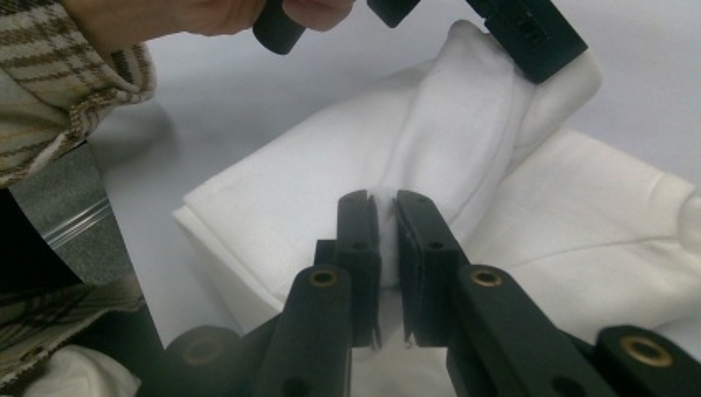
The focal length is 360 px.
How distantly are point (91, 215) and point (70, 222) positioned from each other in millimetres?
75

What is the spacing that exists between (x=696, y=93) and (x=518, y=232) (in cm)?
14.9

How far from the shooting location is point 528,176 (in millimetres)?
161

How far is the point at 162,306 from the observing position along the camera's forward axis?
172mm

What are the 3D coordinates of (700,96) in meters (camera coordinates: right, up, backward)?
(0.187, 0.054, -0.191)

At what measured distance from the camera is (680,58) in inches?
8.29

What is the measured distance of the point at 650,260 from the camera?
0.408 ft

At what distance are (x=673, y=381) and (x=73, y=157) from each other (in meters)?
1.795

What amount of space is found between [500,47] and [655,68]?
0.131 meters

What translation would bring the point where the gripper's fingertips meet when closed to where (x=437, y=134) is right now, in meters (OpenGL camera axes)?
(0.019, 0.026, -0.001)

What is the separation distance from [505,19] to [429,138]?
0.228 feet

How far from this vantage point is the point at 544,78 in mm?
144

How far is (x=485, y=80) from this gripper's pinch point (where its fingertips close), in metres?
0.069

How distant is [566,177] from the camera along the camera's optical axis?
156 millimetres

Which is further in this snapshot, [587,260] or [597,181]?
[597,181]

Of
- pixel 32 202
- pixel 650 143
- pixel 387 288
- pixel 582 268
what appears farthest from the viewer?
pixel 32 202

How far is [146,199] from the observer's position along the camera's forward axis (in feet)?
0.713

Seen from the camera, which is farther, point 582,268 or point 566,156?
point 566,156

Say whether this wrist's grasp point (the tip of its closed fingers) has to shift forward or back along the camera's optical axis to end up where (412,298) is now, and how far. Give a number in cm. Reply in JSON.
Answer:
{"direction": "back", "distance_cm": 3.2}

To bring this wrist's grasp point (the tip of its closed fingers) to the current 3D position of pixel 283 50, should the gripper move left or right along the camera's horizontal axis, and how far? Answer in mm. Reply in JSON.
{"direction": "left", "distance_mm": 46}

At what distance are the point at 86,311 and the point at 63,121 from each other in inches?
9.37

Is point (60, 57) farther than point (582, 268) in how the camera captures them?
Yes

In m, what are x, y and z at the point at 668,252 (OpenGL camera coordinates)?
(0.112, -0.019, -0.126)

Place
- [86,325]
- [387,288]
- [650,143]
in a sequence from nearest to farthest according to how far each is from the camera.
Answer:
[387,288]
[650,143]
[86,325]

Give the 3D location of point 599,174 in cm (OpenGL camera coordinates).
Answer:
(10.8, 1.0, -15.4)

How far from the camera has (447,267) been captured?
75 millimetres

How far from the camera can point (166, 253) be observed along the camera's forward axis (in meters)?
0.190
